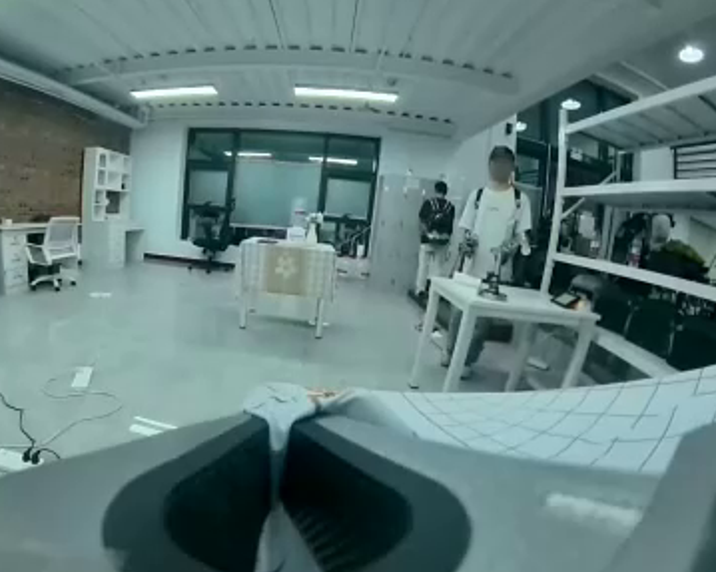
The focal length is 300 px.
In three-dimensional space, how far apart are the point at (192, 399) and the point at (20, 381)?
approximately 0.89 meters

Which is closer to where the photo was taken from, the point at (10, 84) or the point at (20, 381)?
the point at (20, 381)

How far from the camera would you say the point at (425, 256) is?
approximately 3.67 meters

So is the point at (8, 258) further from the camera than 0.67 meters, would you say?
yes

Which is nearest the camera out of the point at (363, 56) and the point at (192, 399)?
the point at (192, 399)

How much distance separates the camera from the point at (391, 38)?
approximately 2.12 meters

